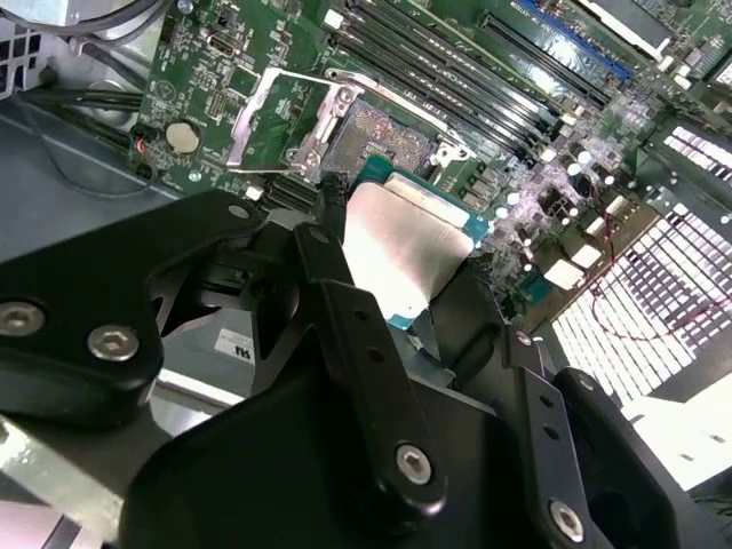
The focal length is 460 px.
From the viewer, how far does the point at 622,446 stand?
3.67 inches

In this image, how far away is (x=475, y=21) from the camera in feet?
0.811

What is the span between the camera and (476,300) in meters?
0.136

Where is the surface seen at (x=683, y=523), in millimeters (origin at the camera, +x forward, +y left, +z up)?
(78, -56, -44)

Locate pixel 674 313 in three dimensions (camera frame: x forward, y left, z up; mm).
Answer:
(240, -166, -22)

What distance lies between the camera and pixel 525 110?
271 mm

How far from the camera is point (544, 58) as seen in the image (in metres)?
0.251

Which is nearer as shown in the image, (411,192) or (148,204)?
(411,192)

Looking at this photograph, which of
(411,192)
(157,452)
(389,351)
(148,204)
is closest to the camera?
(157,452)

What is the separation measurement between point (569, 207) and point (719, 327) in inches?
4.61

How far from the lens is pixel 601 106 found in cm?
26.6

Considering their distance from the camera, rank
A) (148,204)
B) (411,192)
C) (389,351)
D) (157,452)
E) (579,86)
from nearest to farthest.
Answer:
(157,452)
(389,351)
(411,192)
(579,86)
(148,204)

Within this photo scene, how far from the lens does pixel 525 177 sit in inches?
11.79

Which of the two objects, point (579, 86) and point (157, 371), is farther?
point (579, 86)

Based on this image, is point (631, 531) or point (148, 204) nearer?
point (631, 531)

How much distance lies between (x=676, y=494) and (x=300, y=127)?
0.853 feet

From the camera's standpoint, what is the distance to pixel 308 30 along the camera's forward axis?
0.253 meters

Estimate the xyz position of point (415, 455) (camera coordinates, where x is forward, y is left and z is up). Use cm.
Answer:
(6.3, -0.7, -2.5)

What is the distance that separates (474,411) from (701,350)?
0.190 meters

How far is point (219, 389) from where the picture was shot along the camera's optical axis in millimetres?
204

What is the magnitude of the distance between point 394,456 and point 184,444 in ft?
0.090

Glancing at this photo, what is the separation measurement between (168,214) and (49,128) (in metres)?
0.272

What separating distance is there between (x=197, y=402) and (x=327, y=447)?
16.1cm
